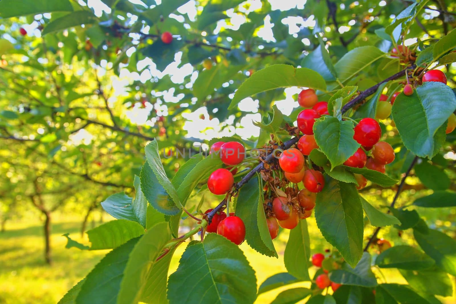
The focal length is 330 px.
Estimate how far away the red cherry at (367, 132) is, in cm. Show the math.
Edges: (367, 117), (367, 147)
Physical span ≈ 2.0 cm
Span in pixels = 147 − 117 = 30 px
Distance = focal length × physical span / span in pixels = 330 × 2.0 / 30 = 22.0 cm
